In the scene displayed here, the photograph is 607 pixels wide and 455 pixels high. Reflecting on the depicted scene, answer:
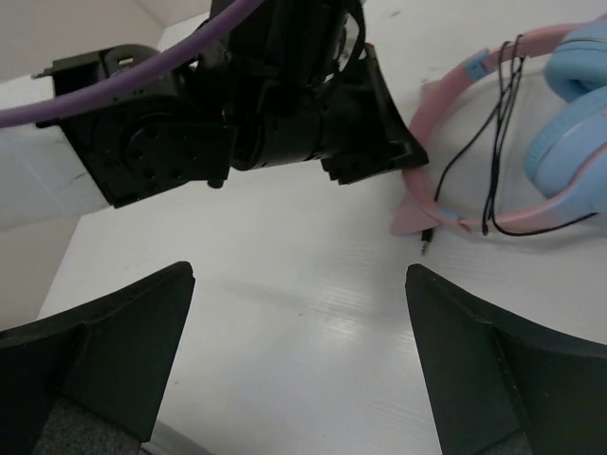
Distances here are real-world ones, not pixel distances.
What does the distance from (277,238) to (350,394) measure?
189 millimetres

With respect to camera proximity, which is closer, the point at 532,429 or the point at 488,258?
the point at 532,429

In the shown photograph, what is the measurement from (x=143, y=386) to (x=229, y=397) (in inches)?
12.50

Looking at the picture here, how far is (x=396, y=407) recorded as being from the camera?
0.30m

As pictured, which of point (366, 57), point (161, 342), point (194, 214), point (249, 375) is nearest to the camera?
point (161, 342)

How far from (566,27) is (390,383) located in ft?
1.08

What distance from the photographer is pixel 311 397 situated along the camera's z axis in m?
0.34

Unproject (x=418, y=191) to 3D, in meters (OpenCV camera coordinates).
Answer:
(0.096, -0.030, 0.335)

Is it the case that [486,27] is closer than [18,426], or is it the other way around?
[18,426]

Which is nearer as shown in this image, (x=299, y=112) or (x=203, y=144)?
(x=203, y=144)

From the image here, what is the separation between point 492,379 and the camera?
0.257 feet

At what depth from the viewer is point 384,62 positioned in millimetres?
453

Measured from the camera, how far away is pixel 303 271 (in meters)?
0.40

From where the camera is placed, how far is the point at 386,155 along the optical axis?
28.6 cm

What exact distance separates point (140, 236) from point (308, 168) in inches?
12.14

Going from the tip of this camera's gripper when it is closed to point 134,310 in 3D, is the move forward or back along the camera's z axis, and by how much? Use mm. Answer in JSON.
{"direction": "back", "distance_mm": 47}

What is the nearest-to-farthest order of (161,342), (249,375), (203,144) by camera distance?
(161,342), (203,144), (249,375)

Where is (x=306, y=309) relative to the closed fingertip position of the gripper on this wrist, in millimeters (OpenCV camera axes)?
(1, 68, 233)

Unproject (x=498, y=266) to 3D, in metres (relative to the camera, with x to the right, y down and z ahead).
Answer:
(0.153, 0.035, 0.304)

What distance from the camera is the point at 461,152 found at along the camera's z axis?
355 millimetres

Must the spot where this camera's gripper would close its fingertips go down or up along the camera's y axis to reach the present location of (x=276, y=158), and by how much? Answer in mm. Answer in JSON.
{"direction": "up", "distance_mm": 62}

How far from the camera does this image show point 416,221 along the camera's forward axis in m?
0.34

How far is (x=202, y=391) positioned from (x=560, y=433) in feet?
1.37

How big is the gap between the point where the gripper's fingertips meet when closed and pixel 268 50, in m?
0.12

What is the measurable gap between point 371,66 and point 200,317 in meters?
0.34

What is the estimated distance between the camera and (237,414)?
379 mm

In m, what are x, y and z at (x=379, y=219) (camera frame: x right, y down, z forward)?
(0.068, -0.005, 0.376)
